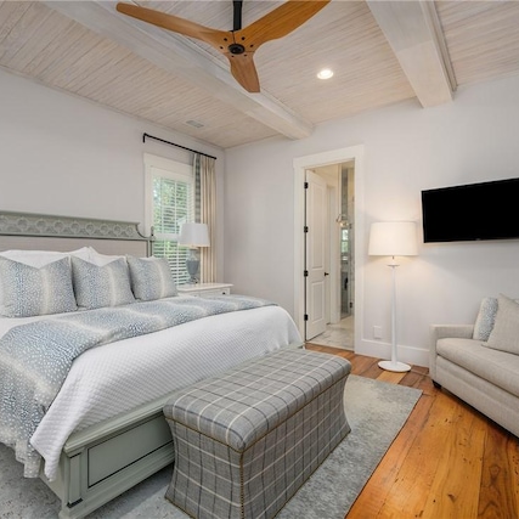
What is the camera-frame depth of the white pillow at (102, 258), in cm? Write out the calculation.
Edge pixels: (84, 248), (125, 260)
Actual size across the line of sight ≈ 39.8 cm
Apparent size = sqrt((125 - 84)^2 + (260 - 248)^2) = 43 px
Focal length ≈ 340 px
Distance from the camera = focal length * actual size / apparent size = 340 * 39.8 / 43 = 314.7 cm
